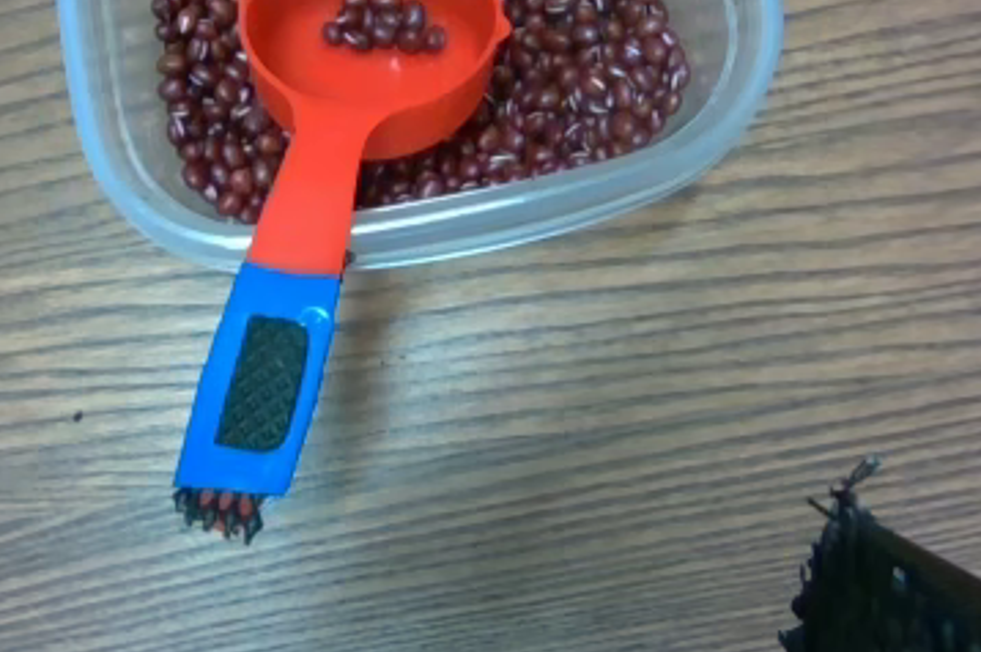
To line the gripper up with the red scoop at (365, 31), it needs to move 0.006 m to the left.
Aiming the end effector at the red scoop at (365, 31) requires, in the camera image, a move up.
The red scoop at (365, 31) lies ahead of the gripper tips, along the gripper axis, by 0.171 m.
